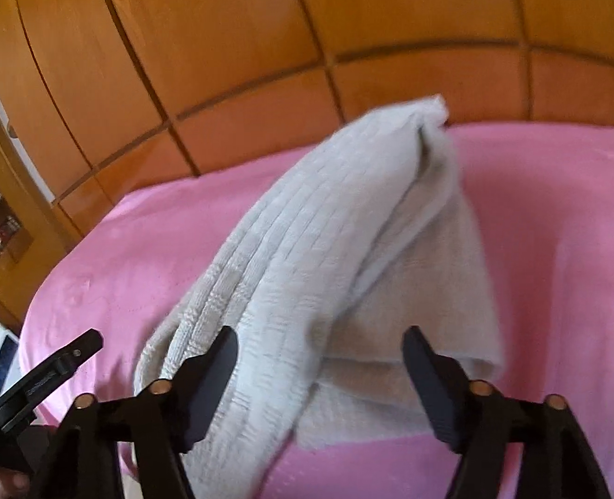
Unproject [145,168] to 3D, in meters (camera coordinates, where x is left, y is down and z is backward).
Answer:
(0.447, -0.228, -0.680)

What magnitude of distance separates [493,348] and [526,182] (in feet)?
0.803

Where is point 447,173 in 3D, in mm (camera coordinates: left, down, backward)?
(-143, -79, -260)

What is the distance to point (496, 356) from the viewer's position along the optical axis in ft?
0.431

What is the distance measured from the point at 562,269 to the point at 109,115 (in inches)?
36.44

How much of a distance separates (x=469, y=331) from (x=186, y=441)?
15.6 centimetres

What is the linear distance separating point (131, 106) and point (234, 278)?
0.638 metres

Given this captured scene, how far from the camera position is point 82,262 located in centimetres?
54.0

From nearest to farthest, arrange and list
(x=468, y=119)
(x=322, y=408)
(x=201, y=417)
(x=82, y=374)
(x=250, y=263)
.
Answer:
(x=201, y=417)
(x=322, y=408)
(x=250, y=263)
(x=82, y=374)
(x=468, y=119)

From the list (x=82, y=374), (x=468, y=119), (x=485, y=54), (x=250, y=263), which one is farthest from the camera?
(x=468, y=119)

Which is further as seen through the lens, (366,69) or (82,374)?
(366,69)

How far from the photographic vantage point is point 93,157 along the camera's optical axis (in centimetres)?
67.6

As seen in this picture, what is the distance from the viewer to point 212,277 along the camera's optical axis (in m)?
0.201

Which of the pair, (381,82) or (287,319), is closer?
(287,319)

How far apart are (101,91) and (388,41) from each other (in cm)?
69.8

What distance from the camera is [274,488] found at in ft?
0.457

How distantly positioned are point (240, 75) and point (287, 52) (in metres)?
0.107

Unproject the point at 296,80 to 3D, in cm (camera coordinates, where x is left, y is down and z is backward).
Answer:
(2.2, -32.4, -47.8)

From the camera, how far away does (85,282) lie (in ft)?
1.503

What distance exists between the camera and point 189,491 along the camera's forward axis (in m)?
0.040

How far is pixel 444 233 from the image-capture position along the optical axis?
0.217 m

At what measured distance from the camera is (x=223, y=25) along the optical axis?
0.410 meters

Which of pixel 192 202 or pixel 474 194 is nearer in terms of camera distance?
pixel 474 194
